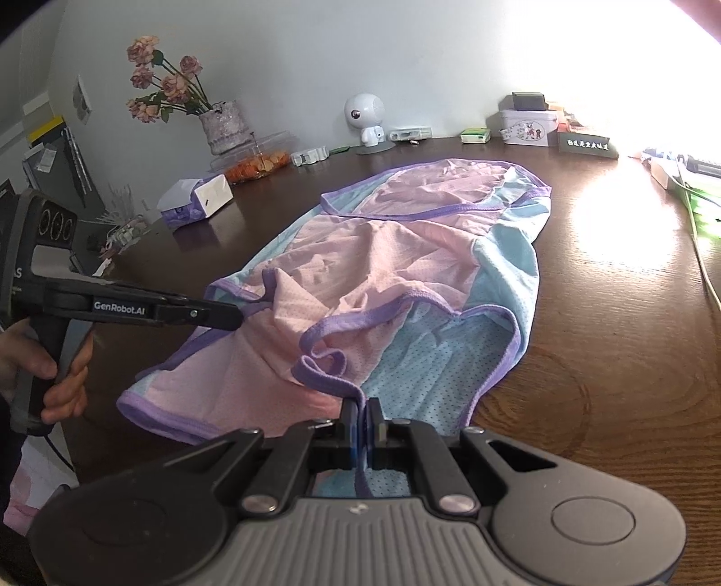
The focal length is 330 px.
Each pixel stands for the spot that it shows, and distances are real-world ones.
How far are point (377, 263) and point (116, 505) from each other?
249mm

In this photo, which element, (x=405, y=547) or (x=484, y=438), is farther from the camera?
(x=484, y=438)

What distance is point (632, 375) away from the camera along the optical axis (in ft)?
0.459

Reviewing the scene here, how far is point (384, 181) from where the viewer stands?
0.457 m

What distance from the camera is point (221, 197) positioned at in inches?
25.16

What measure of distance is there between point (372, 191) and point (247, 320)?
0.282 meters

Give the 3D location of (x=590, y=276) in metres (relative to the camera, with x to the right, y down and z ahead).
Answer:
(0.173, -0.038, 0.206)

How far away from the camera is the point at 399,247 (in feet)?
0.959

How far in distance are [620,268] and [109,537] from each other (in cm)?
30.9

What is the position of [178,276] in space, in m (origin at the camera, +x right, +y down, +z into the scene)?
(-0.254, -0.071, 0.424)

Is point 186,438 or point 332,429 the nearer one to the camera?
point 332,429

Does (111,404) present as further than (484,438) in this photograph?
Yes

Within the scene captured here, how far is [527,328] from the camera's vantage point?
0.179 m

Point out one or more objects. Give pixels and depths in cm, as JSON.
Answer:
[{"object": "flower vase", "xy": [222, 126], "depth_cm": 81.2}, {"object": "tissue box", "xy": [198, 199], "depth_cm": 57.9}, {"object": "snack container", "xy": [256, 162], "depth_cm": 77.0}]

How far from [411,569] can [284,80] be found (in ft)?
3.224

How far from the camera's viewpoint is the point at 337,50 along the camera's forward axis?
584mm

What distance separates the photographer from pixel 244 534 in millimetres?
47

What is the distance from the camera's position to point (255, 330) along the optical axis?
0.217 meters
